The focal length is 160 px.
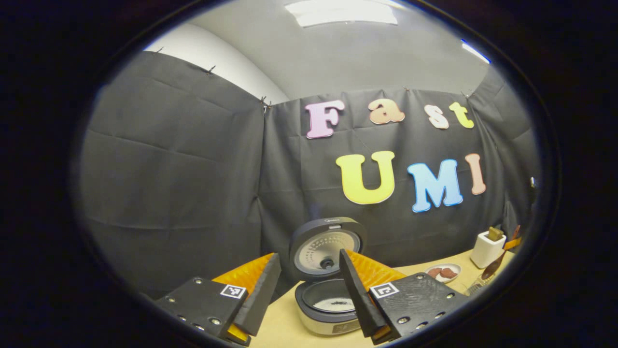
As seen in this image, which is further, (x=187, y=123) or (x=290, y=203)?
(x=290, y=203)

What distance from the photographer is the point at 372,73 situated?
190.8cm

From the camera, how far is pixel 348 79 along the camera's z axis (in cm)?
220.0

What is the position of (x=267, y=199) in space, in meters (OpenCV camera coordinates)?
(-0.291, 0.197, 1.056)

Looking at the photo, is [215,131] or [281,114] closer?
[215,131]

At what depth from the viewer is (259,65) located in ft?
7.089

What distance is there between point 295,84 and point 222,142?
2555 mm

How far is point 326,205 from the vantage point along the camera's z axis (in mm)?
929

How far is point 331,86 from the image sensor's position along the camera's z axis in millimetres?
2488

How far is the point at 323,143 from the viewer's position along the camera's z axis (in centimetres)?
107.7

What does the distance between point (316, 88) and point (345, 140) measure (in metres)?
2.326

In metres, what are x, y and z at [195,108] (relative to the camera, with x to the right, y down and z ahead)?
(-0.695, -0.461, 0.676)

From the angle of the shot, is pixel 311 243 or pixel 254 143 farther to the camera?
pixel 254 143

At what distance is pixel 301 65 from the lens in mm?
2105

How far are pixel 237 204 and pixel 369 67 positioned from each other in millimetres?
2824

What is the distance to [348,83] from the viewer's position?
2308mm

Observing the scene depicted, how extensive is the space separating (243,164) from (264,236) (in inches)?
23.75
